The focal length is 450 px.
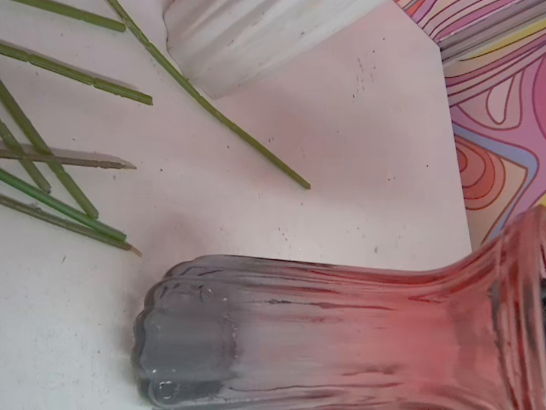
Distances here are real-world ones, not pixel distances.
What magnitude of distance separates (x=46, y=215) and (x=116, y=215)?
4.3 centimetres

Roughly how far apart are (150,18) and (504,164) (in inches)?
26.23

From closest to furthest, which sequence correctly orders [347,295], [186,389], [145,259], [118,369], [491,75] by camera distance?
[347,295], [186,389], [118,369], [145,259], [491,75]

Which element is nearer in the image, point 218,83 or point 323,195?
point 218,83

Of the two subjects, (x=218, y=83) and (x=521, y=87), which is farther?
(x=521, y=87)

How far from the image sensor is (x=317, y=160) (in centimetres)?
45.4

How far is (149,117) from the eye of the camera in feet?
1.040

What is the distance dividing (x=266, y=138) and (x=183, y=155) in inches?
3.81

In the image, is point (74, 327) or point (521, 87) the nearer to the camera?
point (74, 327)

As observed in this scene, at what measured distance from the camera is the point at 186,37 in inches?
13.01

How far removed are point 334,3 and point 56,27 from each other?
169 mm

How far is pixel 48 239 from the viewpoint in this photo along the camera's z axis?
248mm

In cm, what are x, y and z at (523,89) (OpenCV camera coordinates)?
(43.8, -18.7, 77.9)

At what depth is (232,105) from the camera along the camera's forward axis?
38.3 cm

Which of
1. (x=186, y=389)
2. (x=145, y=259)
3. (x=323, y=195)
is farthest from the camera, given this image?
(x=323, y=195)

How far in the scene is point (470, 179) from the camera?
81.7 cm

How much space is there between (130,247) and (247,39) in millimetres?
149

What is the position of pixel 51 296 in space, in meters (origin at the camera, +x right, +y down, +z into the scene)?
(-0.119, 0.047, 0.242)

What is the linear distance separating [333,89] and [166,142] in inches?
9.69

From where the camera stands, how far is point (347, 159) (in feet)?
1.627

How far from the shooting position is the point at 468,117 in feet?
2.753

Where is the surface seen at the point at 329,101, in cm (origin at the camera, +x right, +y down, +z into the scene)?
(6.3, -10.4, 49.6)

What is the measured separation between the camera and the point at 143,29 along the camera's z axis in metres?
0.331
